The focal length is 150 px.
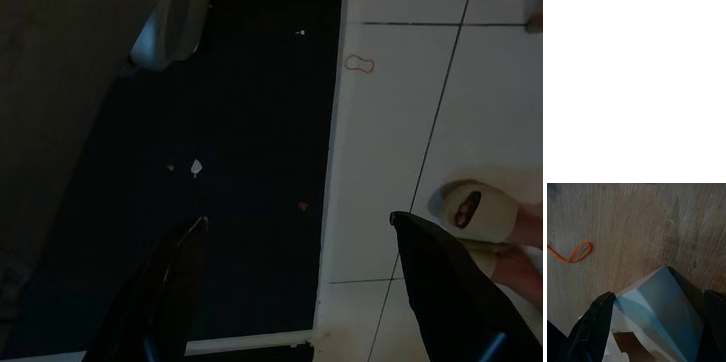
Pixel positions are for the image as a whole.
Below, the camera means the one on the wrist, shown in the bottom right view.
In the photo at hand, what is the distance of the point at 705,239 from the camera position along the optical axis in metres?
0.113

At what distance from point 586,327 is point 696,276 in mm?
96

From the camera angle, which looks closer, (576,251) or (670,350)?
(670,350)

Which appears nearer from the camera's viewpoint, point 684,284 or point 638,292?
point 638,292

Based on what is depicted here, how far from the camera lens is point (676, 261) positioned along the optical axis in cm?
13.5

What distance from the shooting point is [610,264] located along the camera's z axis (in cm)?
19.6

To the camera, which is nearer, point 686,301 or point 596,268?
point 686,301

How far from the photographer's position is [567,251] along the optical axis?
0.244 meters

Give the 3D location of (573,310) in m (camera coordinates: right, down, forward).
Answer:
(-0.126, 0.075, 0.310)

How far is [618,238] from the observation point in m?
0.171

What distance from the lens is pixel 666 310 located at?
0.105 m

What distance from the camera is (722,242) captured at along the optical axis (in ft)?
0.348

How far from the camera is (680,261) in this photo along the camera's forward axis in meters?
0.132

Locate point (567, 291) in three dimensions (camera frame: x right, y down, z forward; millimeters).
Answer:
(-132, 38, 296)

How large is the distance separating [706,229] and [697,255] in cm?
2.1

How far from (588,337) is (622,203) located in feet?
0.416

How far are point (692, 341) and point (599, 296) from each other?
0.080 m
